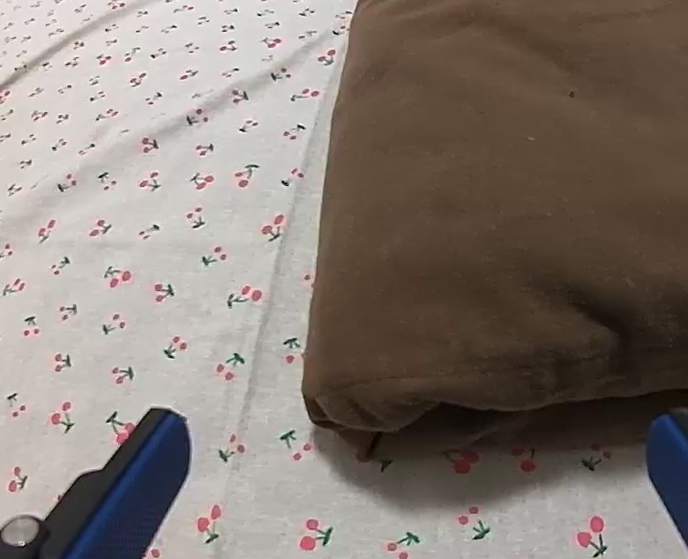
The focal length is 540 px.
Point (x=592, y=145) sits 17.4 cm from the camera.
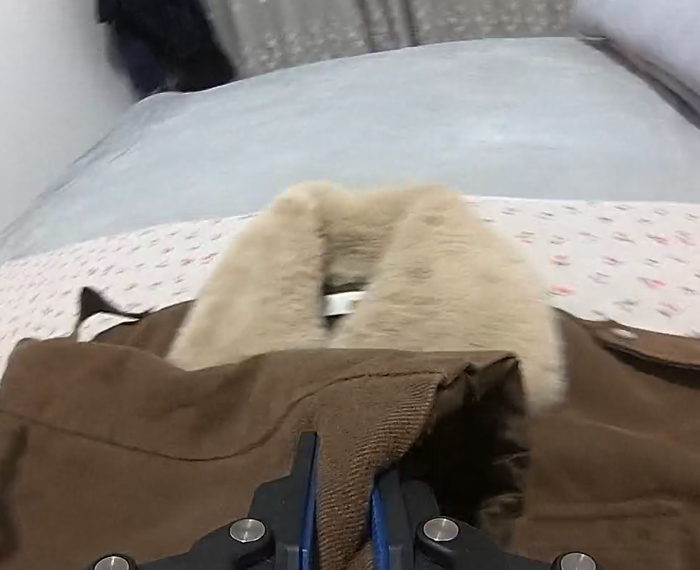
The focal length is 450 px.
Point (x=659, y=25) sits 51.9 cm from the camera.
